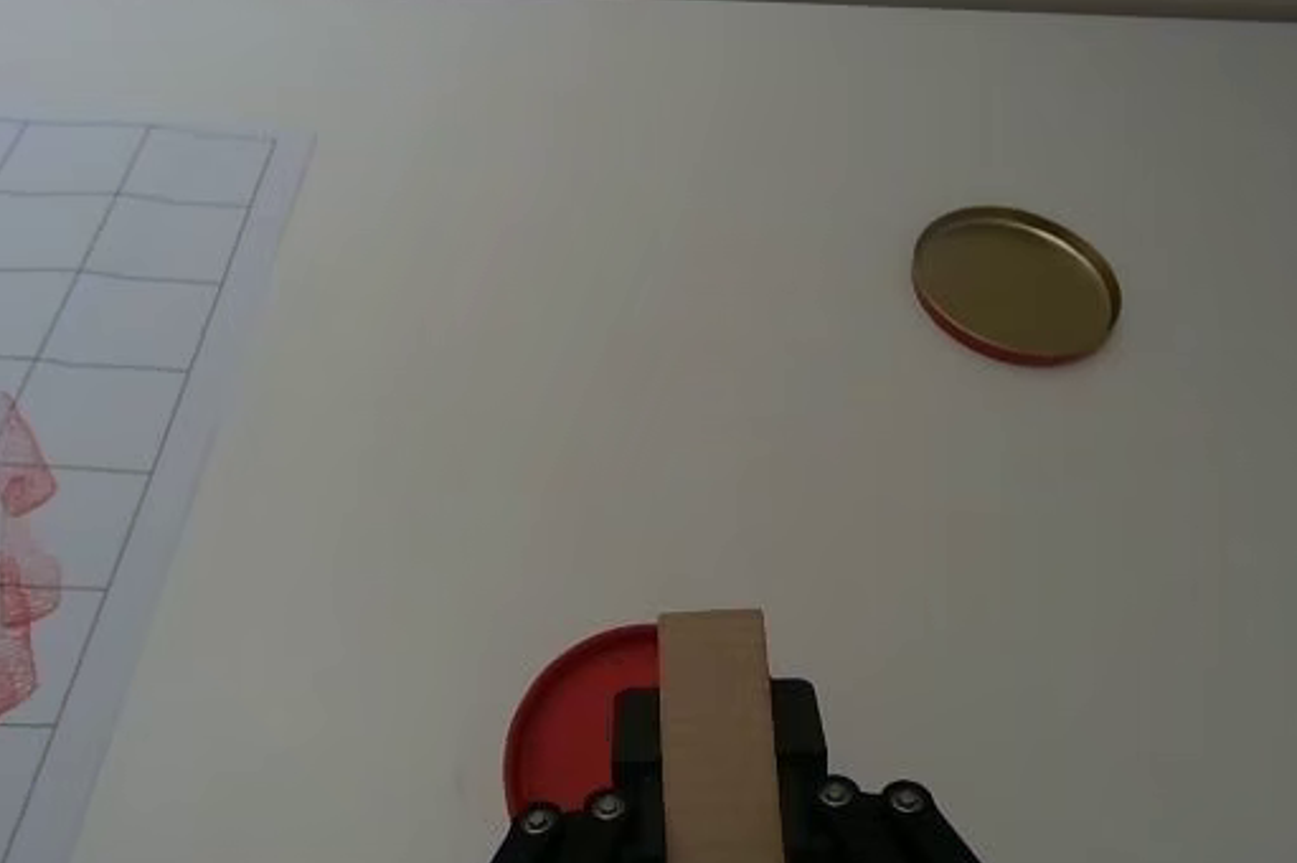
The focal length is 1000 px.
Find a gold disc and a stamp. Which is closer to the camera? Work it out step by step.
Gold disc: at (1016, 285), depth: about 32.4 cm
Stamp: at (717, 750), depth: about 16.7 cm
Comparison: 16.7 < 32.4
Closer: stamp
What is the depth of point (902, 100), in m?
0.369
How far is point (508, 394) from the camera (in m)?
0.284
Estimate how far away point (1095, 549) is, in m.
0.284
